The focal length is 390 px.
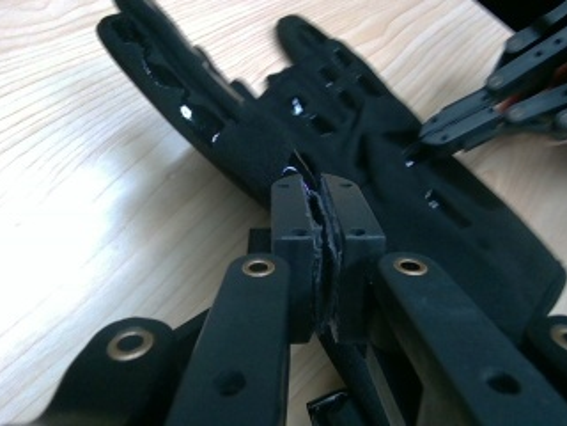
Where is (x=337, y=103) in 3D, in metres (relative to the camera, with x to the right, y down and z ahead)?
(0.031, -0.063, 0.224)

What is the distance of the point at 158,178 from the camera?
17.6 cm

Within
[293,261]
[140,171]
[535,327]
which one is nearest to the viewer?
[535,327]

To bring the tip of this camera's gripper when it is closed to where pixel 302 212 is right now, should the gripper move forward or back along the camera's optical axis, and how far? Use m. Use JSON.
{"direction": "back", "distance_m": 0.019}

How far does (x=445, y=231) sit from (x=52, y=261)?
0.183 m

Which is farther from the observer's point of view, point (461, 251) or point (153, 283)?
point (461, 251)

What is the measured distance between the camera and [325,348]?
0.528 ft

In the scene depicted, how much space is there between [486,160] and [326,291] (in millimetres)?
215

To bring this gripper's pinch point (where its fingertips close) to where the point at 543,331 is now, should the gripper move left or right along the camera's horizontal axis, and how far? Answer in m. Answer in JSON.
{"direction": "right", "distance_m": 0.031}

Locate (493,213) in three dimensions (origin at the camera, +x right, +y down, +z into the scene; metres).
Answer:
(0.123, 0.001, 0.224)

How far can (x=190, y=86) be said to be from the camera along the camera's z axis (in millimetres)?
140

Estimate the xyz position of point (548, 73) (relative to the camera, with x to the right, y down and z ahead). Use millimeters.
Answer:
(142, -75, 205)

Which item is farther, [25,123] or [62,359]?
[25,123]

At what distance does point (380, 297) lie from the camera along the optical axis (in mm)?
74

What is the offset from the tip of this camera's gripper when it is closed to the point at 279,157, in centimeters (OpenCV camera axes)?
(-1.2, -2.4, 4.2)

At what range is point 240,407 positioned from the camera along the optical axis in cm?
4.7

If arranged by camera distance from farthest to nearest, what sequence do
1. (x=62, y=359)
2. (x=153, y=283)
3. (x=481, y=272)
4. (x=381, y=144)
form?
1. (x=381, y=144)
2. (x=481, y=272)
3. (x=153, y=283)
4. (x=62, y=359)

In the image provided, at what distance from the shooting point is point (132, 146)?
0.179 metres

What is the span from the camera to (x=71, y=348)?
0.134 meters

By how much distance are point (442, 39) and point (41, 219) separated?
1.023 feet

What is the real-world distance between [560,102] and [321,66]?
0.127m

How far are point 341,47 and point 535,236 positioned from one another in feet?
0.549

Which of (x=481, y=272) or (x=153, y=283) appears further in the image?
(x=481, y=272)

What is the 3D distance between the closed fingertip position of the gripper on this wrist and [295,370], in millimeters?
75

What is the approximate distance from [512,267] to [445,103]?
0.124 metres

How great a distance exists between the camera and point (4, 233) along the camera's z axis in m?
0.145

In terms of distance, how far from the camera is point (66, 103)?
0.179 m
